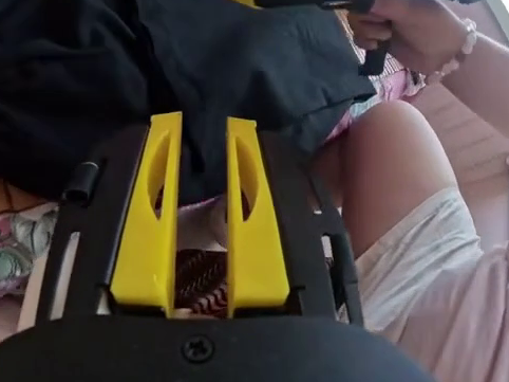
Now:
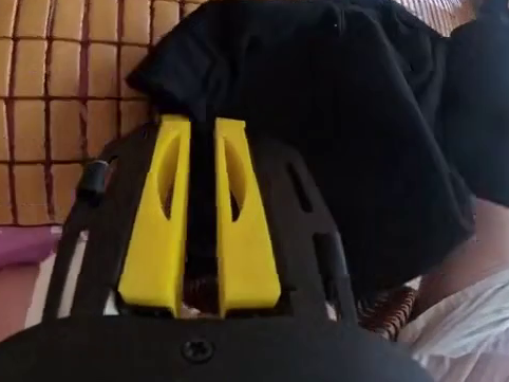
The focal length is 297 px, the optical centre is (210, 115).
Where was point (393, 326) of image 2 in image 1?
hidden
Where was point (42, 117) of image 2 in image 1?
out of view
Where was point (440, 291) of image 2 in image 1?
[357, 251]
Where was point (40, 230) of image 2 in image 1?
out of view
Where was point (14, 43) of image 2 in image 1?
out of view
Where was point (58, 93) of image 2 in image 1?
out of view
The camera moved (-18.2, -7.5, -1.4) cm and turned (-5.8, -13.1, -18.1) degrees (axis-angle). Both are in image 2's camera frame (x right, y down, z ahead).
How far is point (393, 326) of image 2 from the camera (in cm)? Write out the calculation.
In image 1: hidden, so can't triangulate
Estimated depth: about 38.8 cm
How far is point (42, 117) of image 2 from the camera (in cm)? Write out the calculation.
In image 1: out of view, so can't triangulate
Estimated depth: about 22.5 cm
